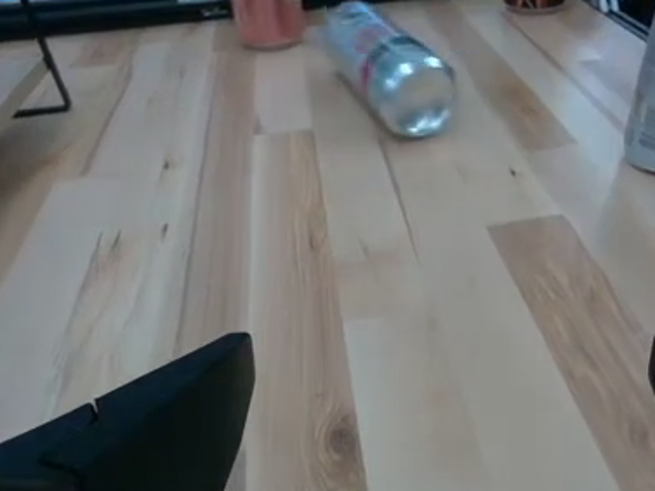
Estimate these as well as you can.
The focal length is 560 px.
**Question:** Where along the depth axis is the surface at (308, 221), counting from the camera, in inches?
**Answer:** Approximately 12.9 in

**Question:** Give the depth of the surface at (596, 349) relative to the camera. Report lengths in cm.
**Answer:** Approximately 23.0 cm

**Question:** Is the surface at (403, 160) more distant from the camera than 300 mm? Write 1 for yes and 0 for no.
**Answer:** 1

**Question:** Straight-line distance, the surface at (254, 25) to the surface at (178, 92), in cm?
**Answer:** Approximately 10.4 cm

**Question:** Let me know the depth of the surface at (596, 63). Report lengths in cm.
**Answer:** Approximately 45.9 cm

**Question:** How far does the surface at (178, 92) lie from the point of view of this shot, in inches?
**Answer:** Approximately 19.3 in

